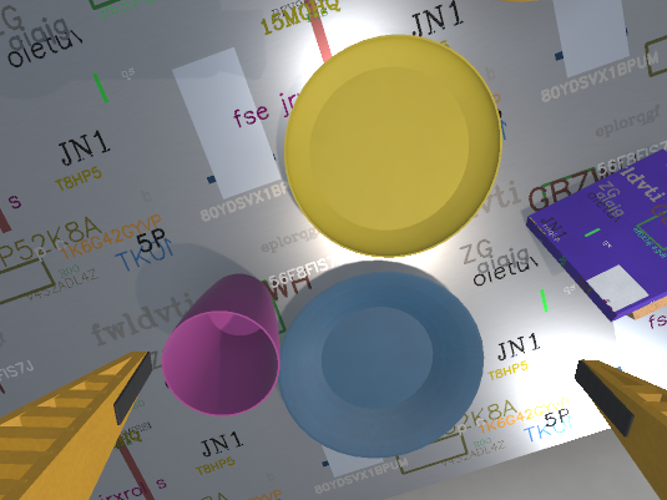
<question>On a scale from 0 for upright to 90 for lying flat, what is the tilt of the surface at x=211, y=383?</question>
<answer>4 degrees</answer>
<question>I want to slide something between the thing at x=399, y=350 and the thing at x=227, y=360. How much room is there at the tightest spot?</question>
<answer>1.3 centimeters</answer>
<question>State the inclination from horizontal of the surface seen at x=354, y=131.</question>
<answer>0 degrees</answer>
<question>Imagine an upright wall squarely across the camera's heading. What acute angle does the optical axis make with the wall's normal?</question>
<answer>73 degrees</answer>
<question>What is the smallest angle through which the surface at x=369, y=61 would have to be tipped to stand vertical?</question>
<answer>63 degrees</answer>
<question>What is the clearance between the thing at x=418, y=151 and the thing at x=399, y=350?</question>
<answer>1.1 centimeters</answer>
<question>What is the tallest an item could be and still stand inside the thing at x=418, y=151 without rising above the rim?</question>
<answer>1.5 centimeters</answer>
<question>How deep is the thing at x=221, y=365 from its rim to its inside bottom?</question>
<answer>9.6 centimeters</answer>
